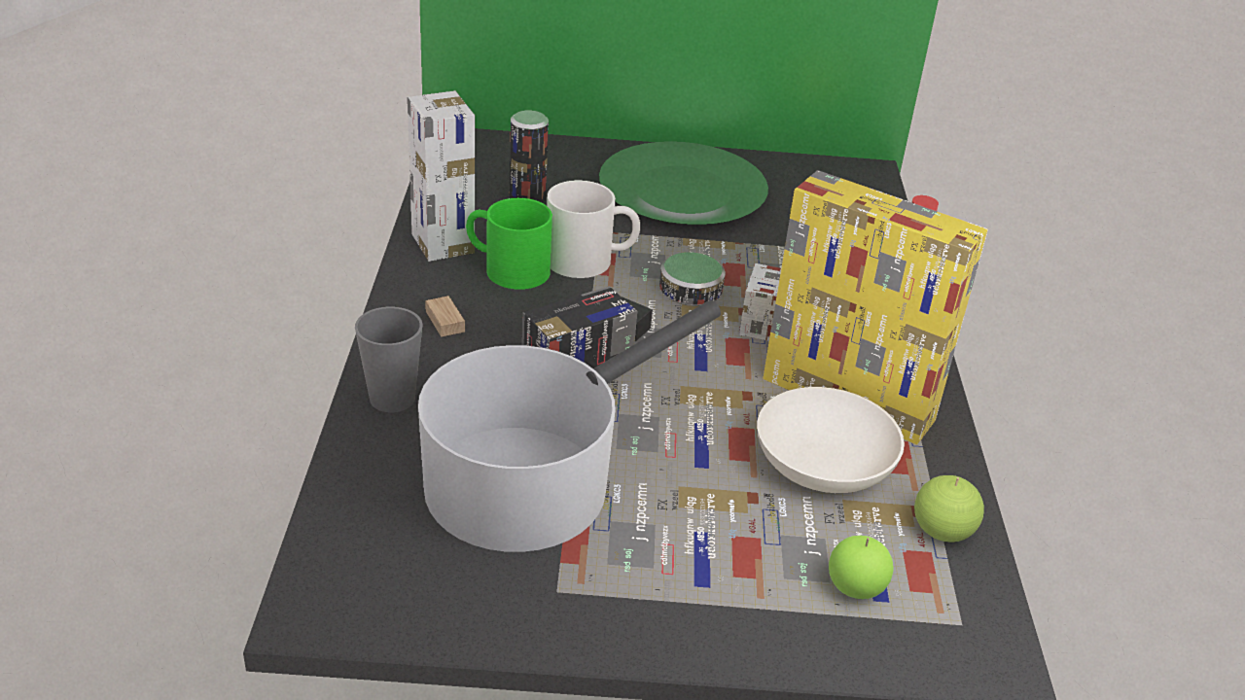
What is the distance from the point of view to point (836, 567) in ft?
4.07

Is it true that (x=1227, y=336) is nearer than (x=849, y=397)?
No

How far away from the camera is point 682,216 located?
6.001 ft

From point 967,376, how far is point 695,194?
1180 millimetres

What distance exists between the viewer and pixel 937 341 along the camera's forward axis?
137.8cm

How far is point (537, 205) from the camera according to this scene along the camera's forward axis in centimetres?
167.8

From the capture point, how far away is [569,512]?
1274 mm

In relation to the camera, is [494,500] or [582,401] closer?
[494,500]

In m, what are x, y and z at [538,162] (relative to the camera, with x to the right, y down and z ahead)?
(-0.119, -0.265, 1.793)

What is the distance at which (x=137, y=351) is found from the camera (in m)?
2.70

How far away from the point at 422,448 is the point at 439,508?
0.212ft

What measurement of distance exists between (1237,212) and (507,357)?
2.87 m

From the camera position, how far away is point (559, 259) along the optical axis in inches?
66.46

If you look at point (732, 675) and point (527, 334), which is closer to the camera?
point (732, 675)

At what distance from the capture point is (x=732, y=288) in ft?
5.58

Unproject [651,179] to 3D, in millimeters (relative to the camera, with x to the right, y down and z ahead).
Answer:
(44, -259, 1924)

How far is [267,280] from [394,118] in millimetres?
891
